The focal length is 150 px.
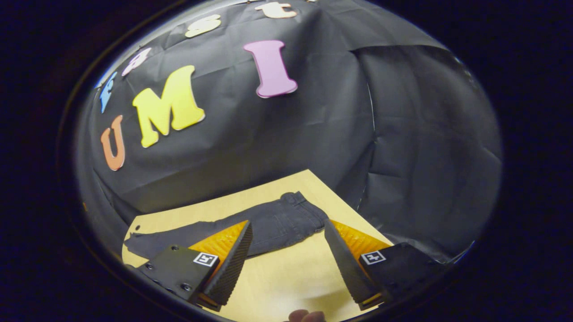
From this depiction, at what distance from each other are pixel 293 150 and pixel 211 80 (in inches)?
19.09

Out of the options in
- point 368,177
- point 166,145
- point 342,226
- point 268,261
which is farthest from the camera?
point 368,177

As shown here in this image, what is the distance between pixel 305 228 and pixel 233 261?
27.5 cm

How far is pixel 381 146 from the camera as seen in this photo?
2.101 feet

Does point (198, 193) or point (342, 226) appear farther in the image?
point (198, 193)

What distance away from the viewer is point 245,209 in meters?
0.459

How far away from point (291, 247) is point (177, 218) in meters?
0.517

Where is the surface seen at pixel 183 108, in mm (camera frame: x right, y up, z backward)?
(-407, 254, -404)

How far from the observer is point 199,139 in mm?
467

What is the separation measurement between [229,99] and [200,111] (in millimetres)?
126

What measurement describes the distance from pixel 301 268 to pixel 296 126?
55.5 cm

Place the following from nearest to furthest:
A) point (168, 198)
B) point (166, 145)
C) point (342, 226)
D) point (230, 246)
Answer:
1. point (230, 246)
2. point (342, 226)
3. point (166, 145)
4. point (168, 198)

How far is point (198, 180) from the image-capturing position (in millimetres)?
527

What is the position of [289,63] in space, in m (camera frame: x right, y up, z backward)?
(0.009, 0.485, -0.454)

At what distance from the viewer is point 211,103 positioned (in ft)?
1.423

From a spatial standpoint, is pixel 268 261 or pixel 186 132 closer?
pixel 268 261

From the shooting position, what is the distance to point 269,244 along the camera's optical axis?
0.294m

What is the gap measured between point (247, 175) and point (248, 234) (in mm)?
486

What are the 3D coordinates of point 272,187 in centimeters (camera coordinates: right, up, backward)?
(-5.8, -10.3, -56.6)

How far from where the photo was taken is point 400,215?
2.061 feet

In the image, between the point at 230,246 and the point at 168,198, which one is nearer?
the point at 230,246

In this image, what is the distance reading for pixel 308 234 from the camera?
304mm

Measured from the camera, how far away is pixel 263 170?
1.984 feet
